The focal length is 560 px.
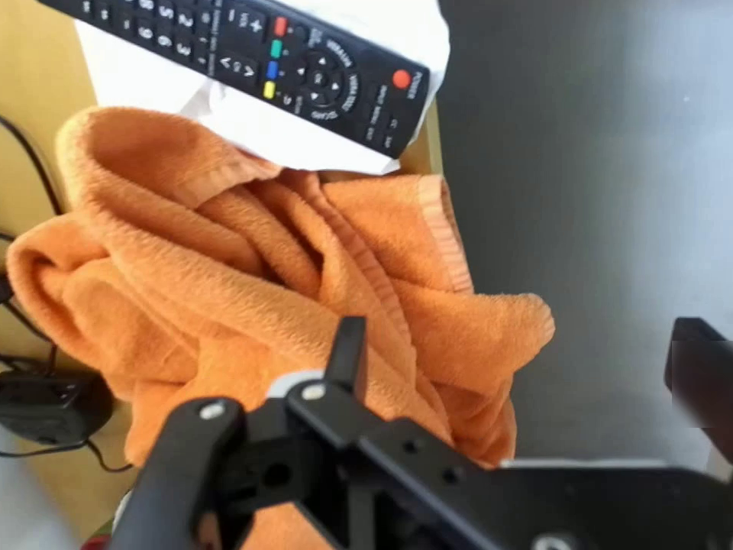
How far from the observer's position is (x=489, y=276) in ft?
1.995

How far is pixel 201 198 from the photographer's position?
27.9 cm

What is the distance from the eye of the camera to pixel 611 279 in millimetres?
562

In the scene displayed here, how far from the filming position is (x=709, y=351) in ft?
0.435

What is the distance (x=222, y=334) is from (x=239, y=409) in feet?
0.610

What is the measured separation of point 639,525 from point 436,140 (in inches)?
10.58

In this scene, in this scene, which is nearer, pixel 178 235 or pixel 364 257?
pixel 178 235

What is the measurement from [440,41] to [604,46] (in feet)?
0.832

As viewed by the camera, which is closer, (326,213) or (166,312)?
(166,312)

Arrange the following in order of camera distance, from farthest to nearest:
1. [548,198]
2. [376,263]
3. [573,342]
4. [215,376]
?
[573,342] → [548,198] → [376,263] → [215,376]

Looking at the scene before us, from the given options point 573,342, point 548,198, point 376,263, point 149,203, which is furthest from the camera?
point 573,342

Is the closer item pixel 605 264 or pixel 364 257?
pixel 364 257

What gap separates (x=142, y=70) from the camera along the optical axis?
0.325m

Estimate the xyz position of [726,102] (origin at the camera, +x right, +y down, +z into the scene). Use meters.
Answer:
(0.300, -0.144, 0.447)

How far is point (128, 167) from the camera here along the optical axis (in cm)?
26.7

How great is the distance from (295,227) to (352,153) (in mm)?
52

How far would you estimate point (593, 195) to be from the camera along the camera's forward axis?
20.57 inches

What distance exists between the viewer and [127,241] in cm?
23.6

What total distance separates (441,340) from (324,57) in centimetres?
17.9

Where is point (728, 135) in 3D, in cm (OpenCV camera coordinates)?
(30.9, -11.9, 45.8)

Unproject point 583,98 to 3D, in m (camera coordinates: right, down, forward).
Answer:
(0.191, -0.155, 0.480)

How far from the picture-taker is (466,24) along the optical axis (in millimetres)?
481

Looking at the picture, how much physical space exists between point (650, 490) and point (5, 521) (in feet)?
2.357
